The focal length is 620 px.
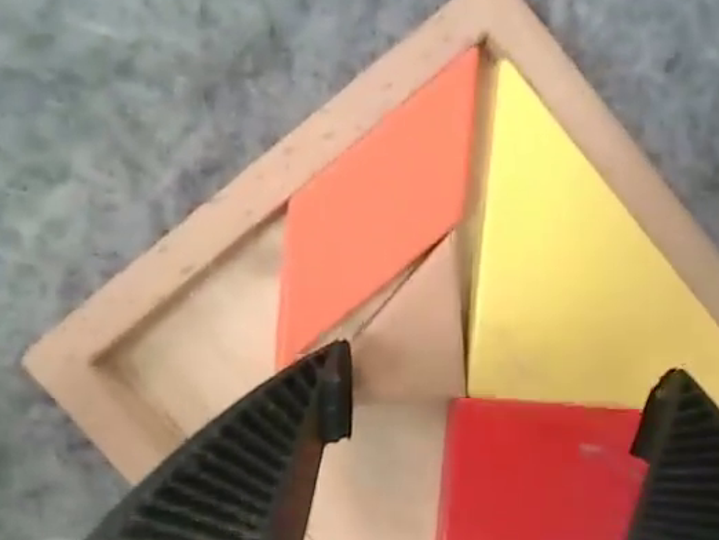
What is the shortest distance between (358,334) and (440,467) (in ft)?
0.116

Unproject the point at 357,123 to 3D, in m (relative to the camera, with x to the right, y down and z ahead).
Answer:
(0.000, -0.030, 0.126)

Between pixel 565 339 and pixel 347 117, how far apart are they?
0.063 m

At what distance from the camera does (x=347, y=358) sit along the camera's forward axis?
4.74 inches

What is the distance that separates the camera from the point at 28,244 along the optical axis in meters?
0.134

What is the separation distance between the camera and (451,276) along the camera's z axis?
0.127 meters

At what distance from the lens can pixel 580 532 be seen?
131mm

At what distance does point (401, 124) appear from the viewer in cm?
12.5

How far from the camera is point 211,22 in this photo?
0.426ft

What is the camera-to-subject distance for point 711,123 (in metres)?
0.135

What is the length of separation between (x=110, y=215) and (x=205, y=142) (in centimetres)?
2.5

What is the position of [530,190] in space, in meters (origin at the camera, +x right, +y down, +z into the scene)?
(0.035, -0.016, 0.126)

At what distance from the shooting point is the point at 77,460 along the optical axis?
136mm

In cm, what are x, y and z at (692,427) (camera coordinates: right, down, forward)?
(5.2, 2.5, 9.7)

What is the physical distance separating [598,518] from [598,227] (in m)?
0.061

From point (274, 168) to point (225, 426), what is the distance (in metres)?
0.053

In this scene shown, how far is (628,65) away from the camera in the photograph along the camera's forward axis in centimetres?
13.3

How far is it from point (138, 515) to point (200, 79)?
0.086m
